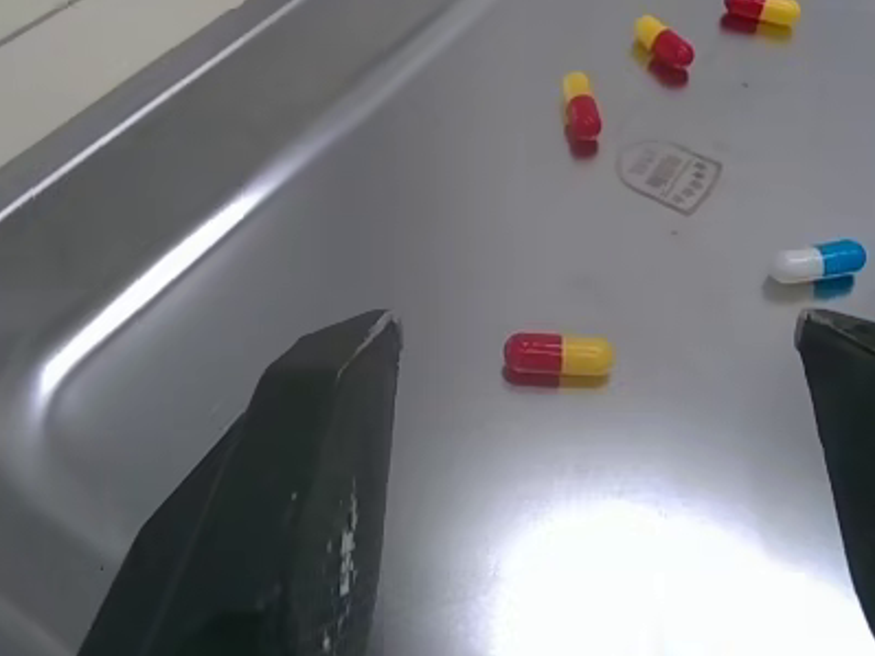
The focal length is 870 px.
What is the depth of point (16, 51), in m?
0.225
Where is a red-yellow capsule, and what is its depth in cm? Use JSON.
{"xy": [580, 106], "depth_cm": 20.6}
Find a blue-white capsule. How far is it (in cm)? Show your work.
Location: (843, 255)
Edges: (772, 268), (865, 254)
Apparent size = √((865 − 772)² + (268 − 254)²) = 94 px
Physical size ≈ 1.9 cm
Distance from the camera = focal length × physical size / apparent size = 870 × 1.9 / 94 = 17.6 cm
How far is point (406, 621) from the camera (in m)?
0.132
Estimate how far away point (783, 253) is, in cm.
17.8
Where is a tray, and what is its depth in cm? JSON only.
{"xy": [615, 593], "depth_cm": 13.7}
